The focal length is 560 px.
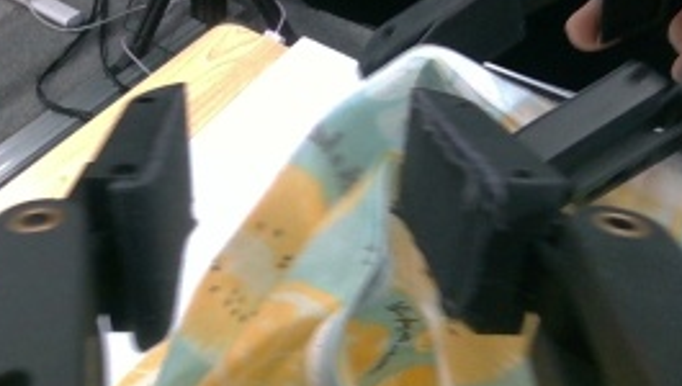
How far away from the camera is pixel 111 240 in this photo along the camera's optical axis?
0.081 m

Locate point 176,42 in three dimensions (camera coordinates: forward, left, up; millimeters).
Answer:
(1487, 455, 416)

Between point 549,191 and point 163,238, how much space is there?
5.7cm

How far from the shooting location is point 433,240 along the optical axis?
0.099 meters

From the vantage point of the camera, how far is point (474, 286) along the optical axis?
87 millimetres

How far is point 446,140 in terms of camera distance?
9.5 centimetres

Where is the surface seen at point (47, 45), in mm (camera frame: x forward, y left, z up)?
(1441, 812, 412)

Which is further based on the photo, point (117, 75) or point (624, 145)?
point (117, 75)

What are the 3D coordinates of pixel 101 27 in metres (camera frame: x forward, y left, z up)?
(1.503, 0.681, 0.474)

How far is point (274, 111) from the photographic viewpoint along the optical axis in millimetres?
505

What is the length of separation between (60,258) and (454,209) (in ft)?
0.191

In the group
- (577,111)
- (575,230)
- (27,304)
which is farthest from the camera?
(577,111)

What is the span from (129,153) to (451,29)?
0.343 ft

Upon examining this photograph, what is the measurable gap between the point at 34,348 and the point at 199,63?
0.542 m

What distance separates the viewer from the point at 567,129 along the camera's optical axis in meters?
0.127

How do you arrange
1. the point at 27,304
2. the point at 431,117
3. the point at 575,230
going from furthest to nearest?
1. the point at 431,117
2. the point at 575,230
3. the point at 27,304

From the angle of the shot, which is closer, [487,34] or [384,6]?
[487,34]

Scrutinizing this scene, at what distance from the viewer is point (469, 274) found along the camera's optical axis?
0.286 feet

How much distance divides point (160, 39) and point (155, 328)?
154.0 cm

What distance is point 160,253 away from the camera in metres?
0.085

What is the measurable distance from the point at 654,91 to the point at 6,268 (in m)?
0.125

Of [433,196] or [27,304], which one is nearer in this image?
[27,304]

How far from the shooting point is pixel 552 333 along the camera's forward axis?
0.271 feet
